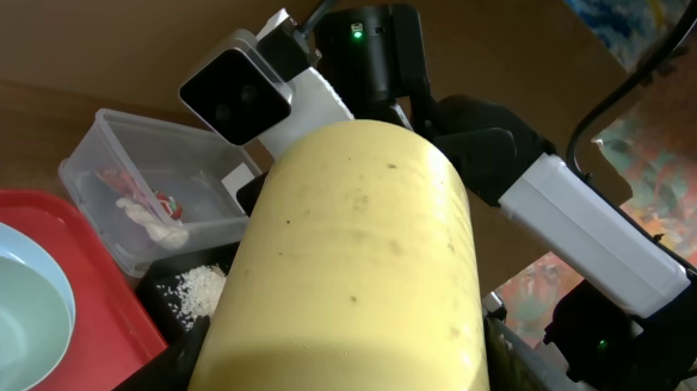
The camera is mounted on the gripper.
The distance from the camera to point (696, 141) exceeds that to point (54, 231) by 137.9 cm.
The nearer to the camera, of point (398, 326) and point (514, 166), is point (398, 326).
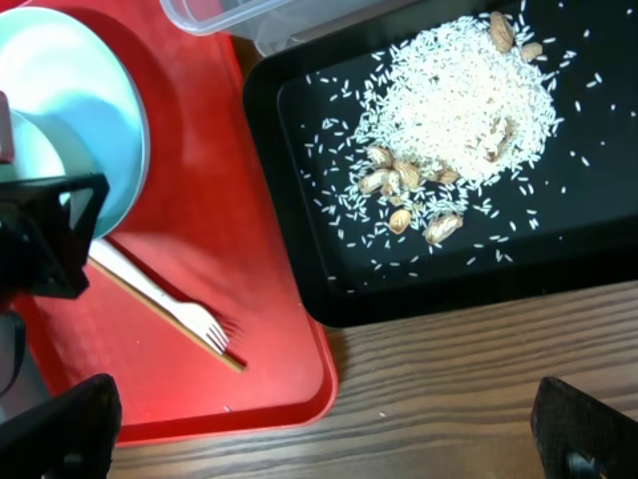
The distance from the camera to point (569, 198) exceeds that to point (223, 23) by 6.8 cm.
